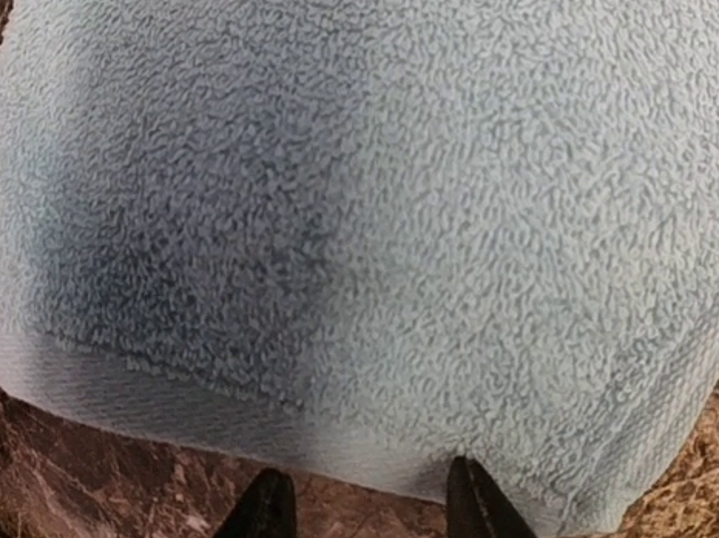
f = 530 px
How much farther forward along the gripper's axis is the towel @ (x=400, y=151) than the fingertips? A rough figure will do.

About 2 cm.

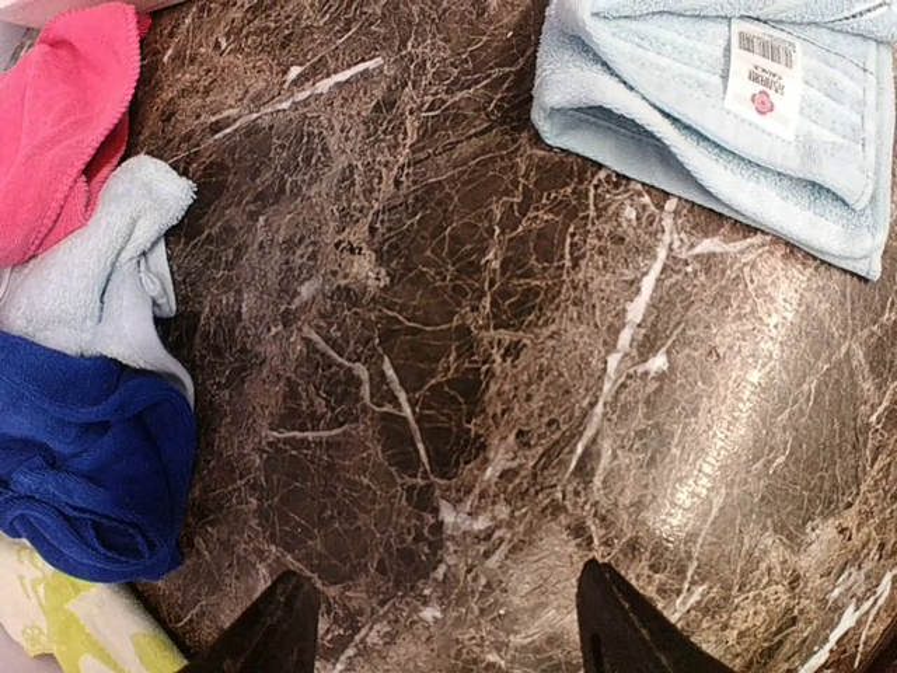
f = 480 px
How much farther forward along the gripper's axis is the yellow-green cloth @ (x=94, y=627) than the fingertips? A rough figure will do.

About 4 cm.

